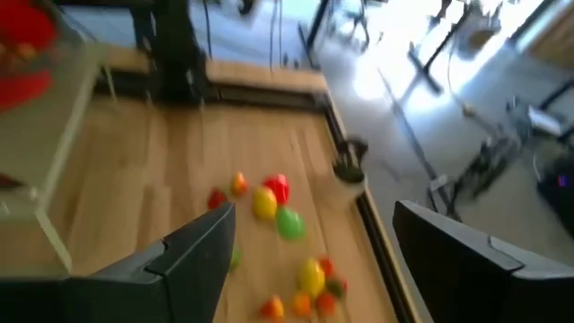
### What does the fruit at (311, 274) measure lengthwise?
I'd say 5.5 centimetres.

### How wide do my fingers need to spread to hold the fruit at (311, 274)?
Probably around 3.9 centimetres.

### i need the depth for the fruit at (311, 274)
I'd estimate 44.8 centimetres.

